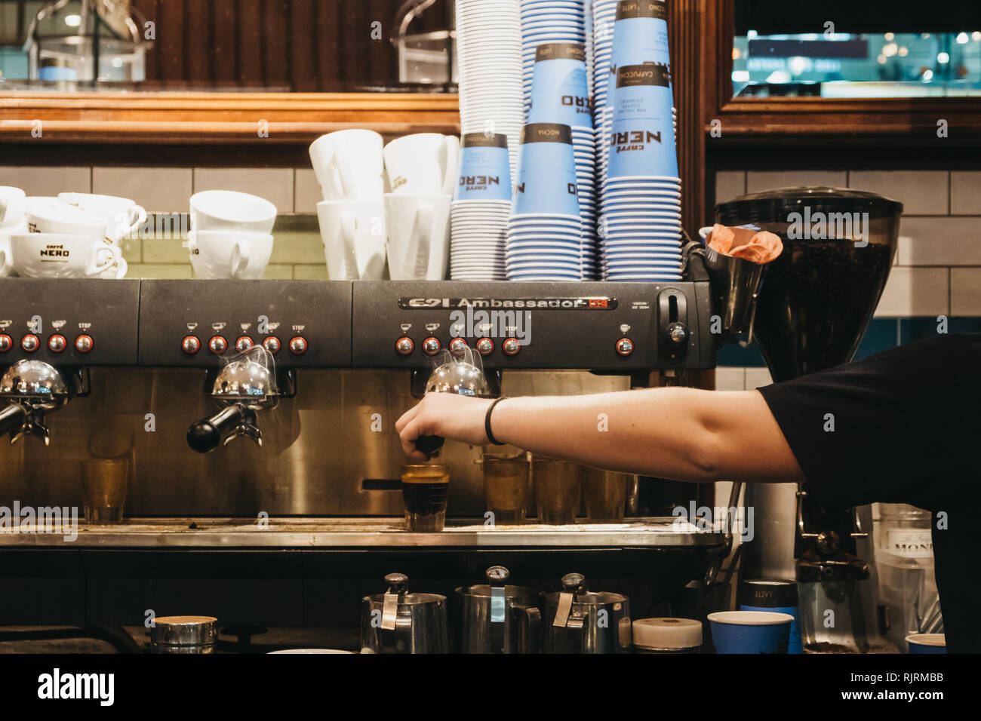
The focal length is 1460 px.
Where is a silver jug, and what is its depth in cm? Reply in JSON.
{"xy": [585, 620], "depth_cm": 156.4}
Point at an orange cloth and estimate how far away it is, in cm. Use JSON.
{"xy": [745, 243], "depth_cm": 164.1}
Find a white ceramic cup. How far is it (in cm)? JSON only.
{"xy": [64, 255], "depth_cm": 165.5}
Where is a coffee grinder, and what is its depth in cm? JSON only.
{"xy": [801, 345], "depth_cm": 174.4}
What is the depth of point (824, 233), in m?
1.732
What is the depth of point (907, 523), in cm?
179.7
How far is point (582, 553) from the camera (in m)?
1.643
